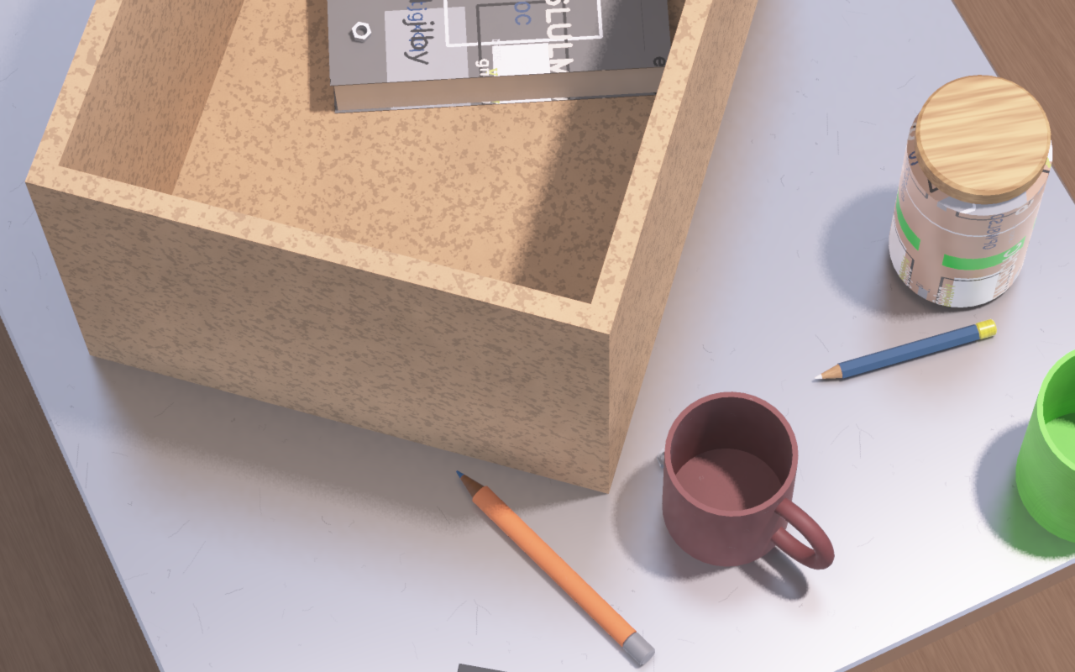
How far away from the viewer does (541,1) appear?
6.041ft

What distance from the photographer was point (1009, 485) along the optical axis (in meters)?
1.76

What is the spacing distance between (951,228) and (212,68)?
44.0 centimetres

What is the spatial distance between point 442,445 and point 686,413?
0.495 ft

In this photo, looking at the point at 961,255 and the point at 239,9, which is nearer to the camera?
the point at 961,255

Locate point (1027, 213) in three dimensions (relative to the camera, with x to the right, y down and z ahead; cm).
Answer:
(25.9, -6.4, 170.9)

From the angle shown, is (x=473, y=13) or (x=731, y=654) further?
(x=473, y=13)

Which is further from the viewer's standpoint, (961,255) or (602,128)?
(602,128)

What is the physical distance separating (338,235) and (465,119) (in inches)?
4.00

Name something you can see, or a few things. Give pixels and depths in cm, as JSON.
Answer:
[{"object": "mug", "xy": [736, 484], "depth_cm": 175.9}, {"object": "nut", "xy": [361, 26], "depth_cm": 183.2}]

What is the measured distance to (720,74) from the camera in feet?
5.81

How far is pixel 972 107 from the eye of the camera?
66.52 inches

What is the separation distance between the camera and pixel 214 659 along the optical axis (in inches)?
68.11

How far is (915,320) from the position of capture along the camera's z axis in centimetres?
180.0

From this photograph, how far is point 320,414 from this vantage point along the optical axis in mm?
1781

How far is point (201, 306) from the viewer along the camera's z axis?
5.524ft

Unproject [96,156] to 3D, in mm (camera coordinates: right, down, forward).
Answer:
(-227, -92, 1665)

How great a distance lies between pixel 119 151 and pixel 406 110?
0.690 feet
